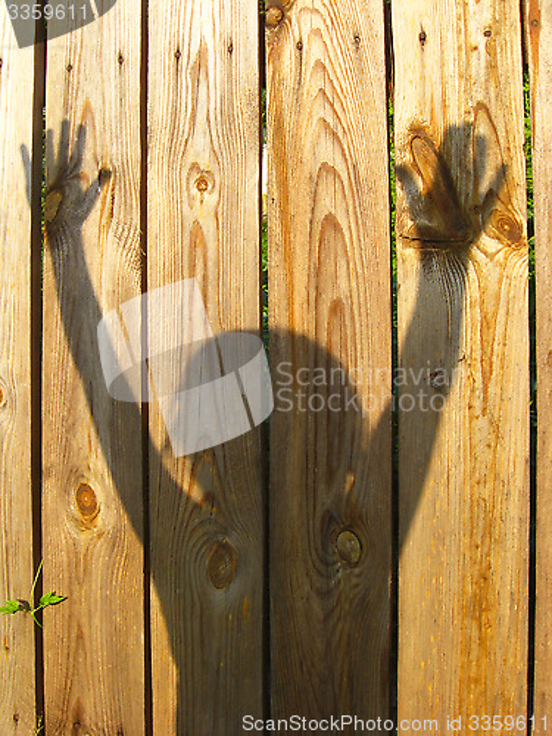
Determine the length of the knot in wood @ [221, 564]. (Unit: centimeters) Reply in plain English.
Measured along its longest side, the knot in wood @ [221, 564] is about 5.0 cm.
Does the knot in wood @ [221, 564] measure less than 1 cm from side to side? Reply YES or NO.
NO.
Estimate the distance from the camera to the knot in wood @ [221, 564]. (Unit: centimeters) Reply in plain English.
Along the camera's viewing axis, the knot in wood @ [221, 564] is 66.8 cm out.
